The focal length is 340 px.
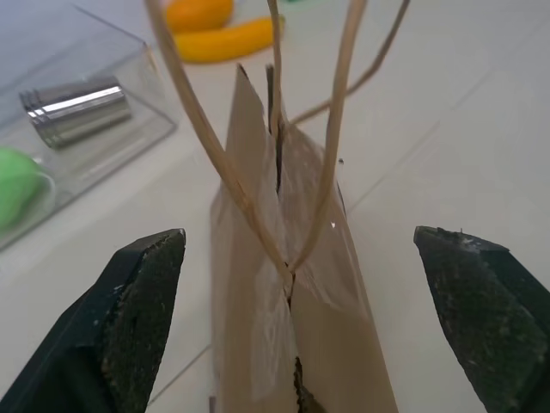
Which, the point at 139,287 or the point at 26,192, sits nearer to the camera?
the point at 139,287

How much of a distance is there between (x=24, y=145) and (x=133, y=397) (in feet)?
1.388

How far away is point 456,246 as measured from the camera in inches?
3.20

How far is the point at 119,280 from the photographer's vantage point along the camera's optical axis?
0.221 ft

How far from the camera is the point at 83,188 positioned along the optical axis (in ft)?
1.155

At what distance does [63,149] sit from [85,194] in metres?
0.080

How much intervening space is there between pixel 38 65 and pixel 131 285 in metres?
0.506

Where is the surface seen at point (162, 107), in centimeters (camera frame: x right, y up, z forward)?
(-14.0, 12.7, 42.2)

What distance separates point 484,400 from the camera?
70mm

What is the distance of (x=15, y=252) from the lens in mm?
314

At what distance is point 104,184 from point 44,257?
9.0 cm

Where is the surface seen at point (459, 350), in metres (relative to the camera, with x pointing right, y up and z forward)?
(0.043, -0.033, 0.079)

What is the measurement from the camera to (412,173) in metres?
0.318

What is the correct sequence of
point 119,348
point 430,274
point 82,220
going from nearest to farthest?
point 119,348 → point 430,274 → point 82,220

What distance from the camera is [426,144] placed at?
13.28 inches

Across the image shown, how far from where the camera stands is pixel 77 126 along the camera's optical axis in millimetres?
374

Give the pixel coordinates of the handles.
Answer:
(233, 178)

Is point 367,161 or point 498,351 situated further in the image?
point 367,161
